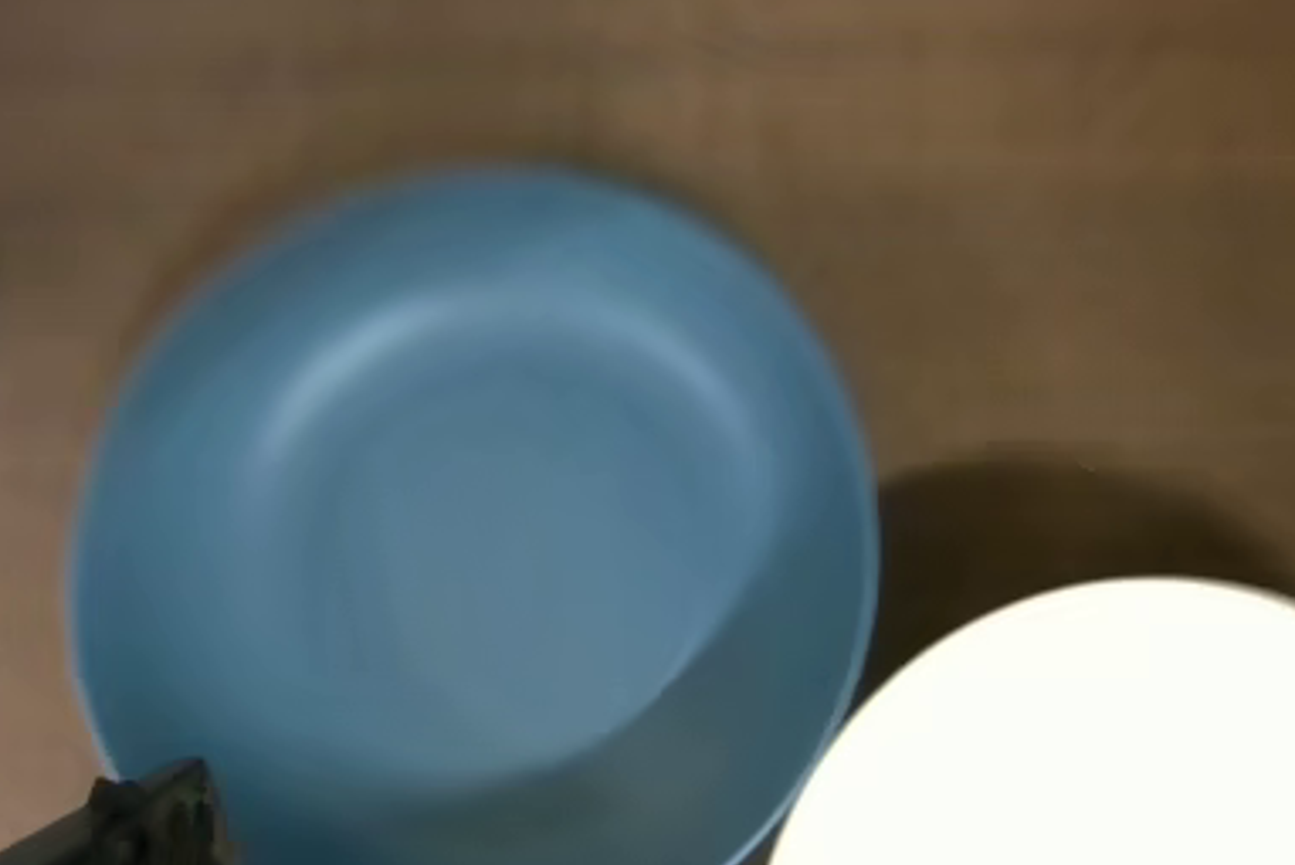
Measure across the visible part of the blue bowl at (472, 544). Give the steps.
Actual size: about 19.9 cm
Edges: (223, 275), (741, 863)
Apparent size = sqrt((741 - 223)^2 + (863 - 275)^2) = 784 px
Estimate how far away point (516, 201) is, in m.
0.30
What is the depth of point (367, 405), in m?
0.32
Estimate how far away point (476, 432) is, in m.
0.32
